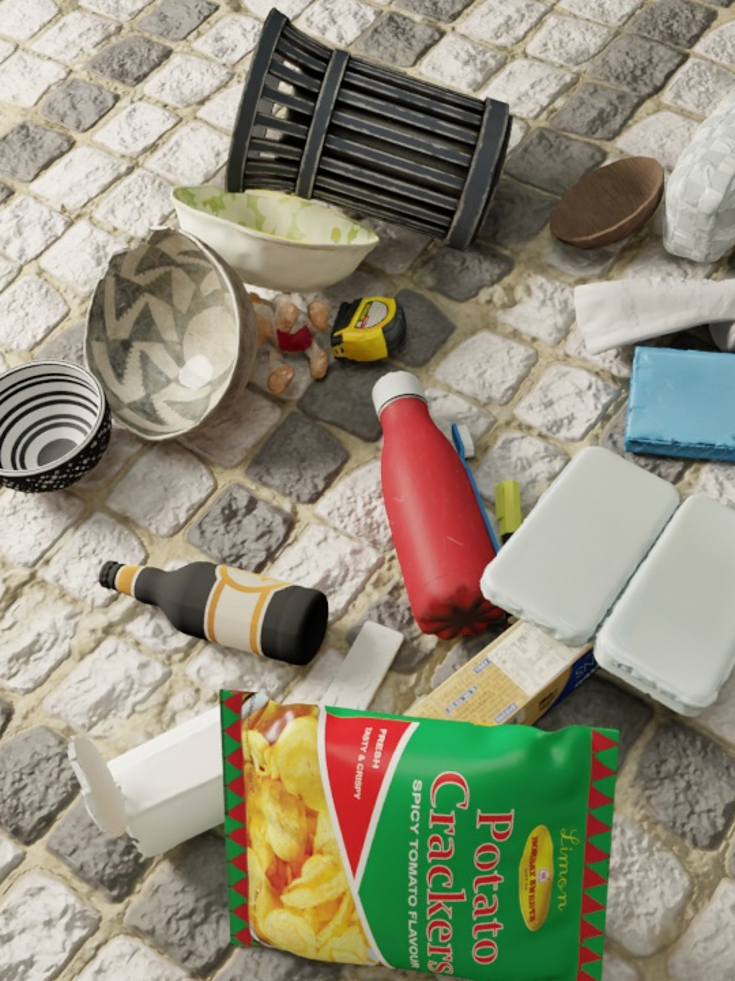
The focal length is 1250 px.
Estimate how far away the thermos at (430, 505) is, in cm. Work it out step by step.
Edges: (397, 371), (469, 635)
Real span parallel to the image plane ≈ 21.8 cm
Apparent span = sqrt((469 - 397)^2 + (635 - 371)^2) = 274 px
Depth = focal length * real span / apparent span = 1250 * 21.8 / 274 = 99.5 cm
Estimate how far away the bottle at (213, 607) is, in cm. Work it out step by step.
Edges: (99, 573), (326, 633)
Real span parallel to the image plane ≈ 18.2 cm
Apparent span = sqrt((326 - 99)^2 + (633 - 573)^2) = 235 px
Depth = focal length * real span / apparent span = 1250 * 18.2 / 235 = 96.8 cm
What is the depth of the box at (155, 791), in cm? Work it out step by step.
Edges: (84, 802), (223, 772)
Real span parallel to the image plane ≈ 9.7 cm
Apparent span = sqrt((223 - 84)^2 + (802 - 772)^2) = 142 px
Depth = focal length * real span / apparent span = 1250 * 9.7 / 142 = 85.4 cm
